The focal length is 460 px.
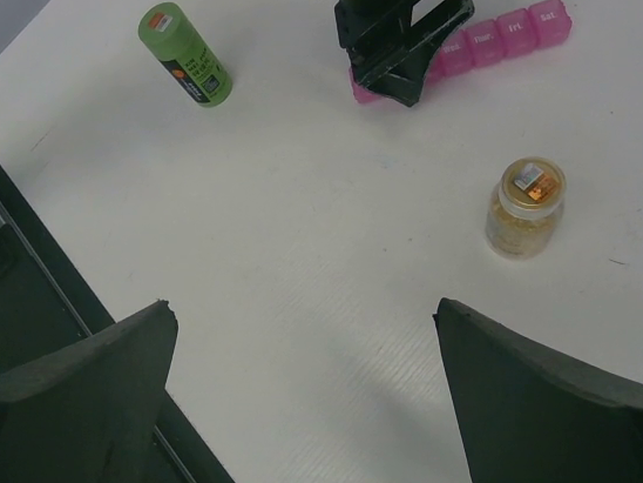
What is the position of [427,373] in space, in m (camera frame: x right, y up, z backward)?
(0.086, -0.107, -0.368)

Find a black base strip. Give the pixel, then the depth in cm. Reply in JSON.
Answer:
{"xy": [4, 288], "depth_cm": 52.3}

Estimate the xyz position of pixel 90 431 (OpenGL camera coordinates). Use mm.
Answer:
(-47, -39, -90)

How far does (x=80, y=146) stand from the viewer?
573 millimetres

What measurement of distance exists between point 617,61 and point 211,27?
44.2cm

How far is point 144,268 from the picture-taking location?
18.94 inches

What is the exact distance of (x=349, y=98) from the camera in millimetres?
479

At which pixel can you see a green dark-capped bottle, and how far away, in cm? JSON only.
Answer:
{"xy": [183, 55], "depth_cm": 45.5}

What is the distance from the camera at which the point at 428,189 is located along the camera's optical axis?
1.379 feet

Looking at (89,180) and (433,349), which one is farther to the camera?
(89,180)

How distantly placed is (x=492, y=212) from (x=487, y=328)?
238 millimetres

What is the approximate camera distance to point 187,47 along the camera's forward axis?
17.75 inches

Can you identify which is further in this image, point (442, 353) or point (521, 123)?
point (521, 123)

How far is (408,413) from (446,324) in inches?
9.81

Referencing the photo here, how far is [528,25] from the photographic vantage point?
1.385ft

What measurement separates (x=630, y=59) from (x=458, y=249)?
0.740ft

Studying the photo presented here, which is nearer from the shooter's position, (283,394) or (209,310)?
(283,394)

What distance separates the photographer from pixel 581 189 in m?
0.38

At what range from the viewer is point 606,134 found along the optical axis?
1.286 feet
